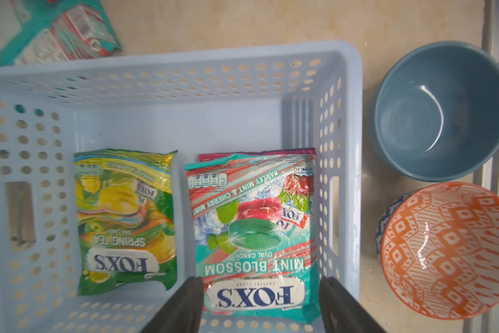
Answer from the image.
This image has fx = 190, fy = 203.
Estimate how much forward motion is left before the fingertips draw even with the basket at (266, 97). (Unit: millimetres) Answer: 163
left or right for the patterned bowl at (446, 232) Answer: right
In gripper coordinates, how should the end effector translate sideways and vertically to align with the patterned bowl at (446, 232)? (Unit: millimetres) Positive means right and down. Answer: +206, +53
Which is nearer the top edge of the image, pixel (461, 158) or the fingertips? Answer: pixel (461, 158)
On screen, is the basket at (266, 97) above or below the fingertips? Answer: above
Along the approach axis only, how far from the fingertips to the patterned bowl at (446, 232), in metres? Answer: 0.090
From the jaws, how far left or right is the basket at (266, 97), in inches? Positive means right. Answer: +0.5
